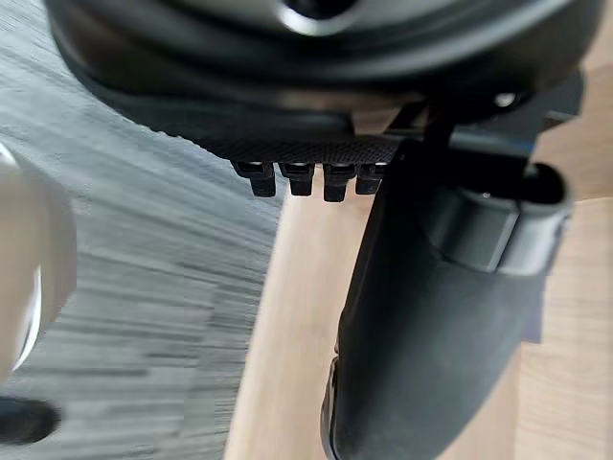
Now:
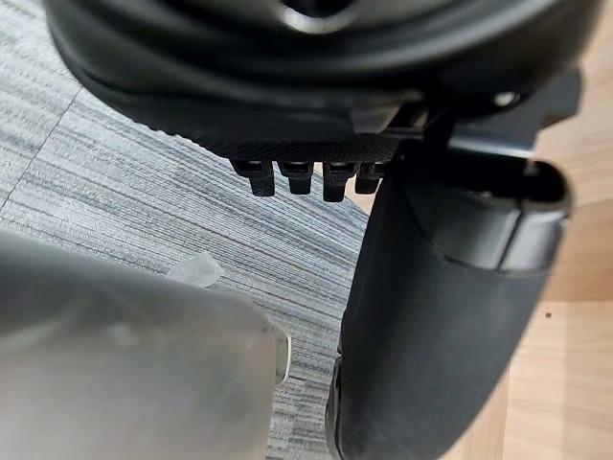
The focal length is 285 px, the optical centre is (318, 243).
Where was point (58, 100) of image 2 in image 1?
out of view
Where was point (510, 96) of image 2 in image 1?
on the gripper
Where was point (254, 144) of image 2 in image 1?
on the gripper
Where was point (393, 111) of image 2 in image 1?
on the gripper
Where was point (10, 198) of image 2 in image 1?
out of view
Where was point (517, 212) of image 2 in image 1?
on the gripper
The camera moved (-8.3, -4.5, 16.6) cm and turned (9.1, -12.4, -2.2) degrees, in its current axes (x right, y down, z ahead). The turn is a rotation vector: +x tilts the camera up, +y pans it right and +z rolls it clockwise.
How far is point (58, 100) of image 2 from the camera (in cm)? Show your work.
In image 1: out of view, so can't triangulate
Depth by eye ≈ 39.2 cm
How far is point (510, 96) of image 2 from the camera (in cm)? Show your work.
In image 1: it moves with the camera, so can't triangulate
Depth by eye ≈ 4.4 cm
